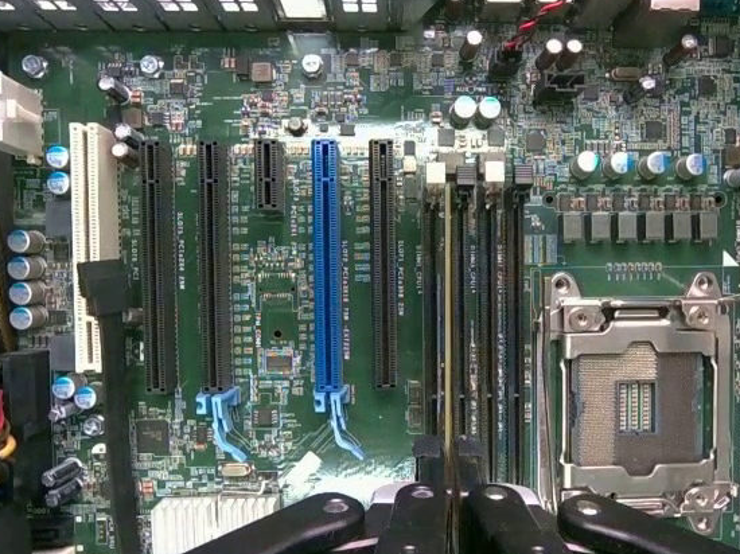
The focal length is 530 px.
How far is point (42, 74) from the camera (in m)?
0.19
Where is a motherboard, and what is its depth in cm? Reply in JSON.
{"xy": [382, 242], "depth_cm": 19.4}
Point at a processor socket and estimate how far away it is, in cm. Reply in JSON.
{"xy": [637, 370], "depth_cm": 19.9}
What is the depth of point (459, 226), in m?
0.20
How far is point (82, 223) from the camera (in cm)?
17.8
